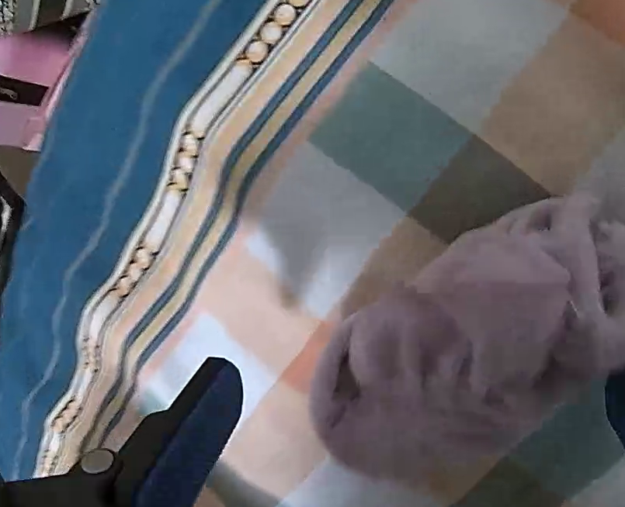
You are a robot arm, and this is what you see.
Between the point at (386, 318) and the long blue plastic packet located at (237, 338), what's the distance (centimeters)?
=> No long blue plastic packet visible.
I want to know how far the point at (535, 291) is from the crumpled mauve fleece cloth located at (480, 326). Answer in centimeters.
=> 1.2
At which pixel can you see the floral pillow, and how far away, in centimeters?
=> No floral pillow in this image.
